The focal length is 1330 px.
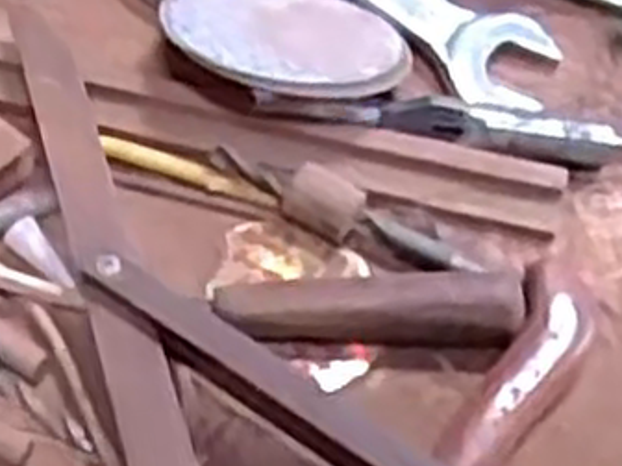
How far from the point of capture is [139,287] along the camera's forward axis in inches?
17.89

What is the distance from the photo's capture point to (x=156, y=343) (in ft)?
1.49

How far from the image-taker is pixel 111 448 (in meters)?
0.44

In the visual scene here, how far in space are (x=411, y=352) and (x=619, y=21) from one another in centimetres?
18.4

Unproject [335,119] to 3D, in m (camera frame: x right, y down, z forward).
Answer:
(0.009, -0.044, 0.527)

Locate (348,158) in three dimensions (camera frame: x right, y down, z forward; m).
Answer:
(0.014, -0.029, 0.522)

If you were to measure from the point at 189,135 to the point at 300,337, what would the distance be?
94mm

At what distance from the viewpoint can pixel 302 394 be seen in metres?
0.44

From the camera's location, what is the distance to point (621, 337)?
50.0cm

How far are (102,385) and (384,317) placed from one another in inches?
4.01

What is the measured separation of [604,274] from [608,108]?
0.08 meters

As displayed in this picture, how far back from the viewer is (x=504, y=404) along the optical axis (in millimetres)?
471

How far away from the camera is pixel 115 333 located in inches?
17.84

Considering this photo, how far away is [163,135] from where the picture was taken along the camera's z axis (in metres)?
0.52

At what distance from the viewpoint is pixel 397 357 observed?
0.49 meters

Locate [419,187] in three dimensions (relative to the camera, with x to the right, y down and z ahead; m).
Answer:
(0.040, -0.018, 0.521)
